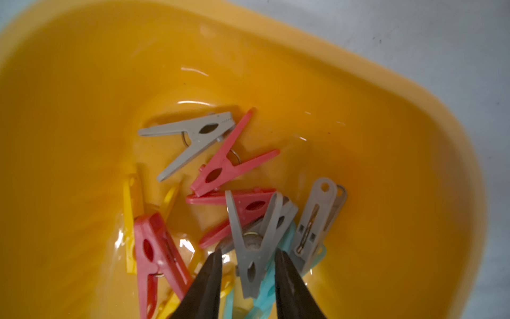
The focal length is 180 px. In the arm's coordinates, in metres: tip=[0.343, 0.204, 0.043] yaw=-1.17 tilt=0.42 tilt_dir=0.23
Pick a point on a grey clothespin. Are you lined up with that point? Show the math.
Grey clothespin: at (257, 234)
Spot straight below the gripper: (250, 261)
Gap right in the picture ≈ 0.005 m
Gap up in the picture ≈ 0.011 m
Picture right, in the arm's axes = (cos(yaw), sin(yaw)) = (cos(-1.17), sin(-1.17)) = (0.390, -0.921)
Picture up, in the arm's axes = (-sin(yaw), cos(yaw)) = (0.921, 0.390)
Move = gap right * picture right + gap up * picture up = 0.005 * (0.390, -0.921) + 0.011 * (0.921, 0.390) = (0.012, 0.000) m
Goal = tip + move = (0.343, 0.204) + (0.012, 0.000) = (0.355, 0.204) m
Length of the move = sqrt(0.012^2 + 0.000^2) = 0.012 m
Lined up (within 0.02 m)? 0.012 < 0.02, so yes
